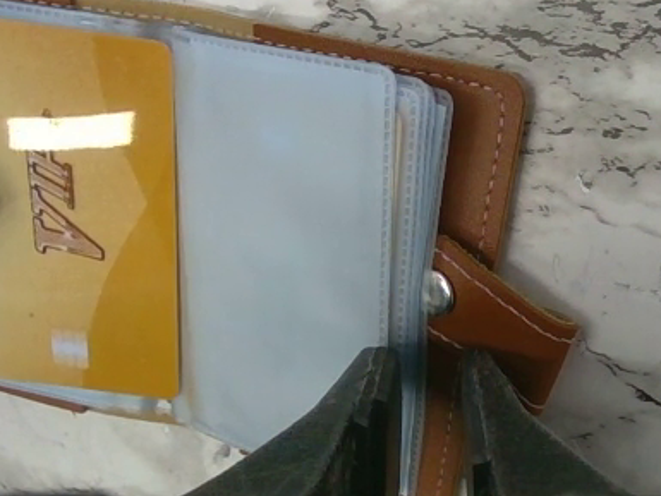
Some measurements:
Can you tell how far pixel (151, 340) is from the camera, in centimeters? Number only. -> 18.0
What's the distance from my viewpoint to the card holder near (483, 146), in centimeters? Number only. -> 13.3
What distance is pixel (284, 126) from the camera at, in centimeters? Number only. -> 14.5
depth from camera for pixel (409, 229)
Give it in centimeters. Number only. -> 13.8
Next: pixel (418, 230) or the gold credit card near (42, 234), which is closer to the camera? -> pixel (418, 230)
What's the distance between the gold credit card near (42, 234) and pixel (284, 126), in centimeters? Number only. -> 6.5
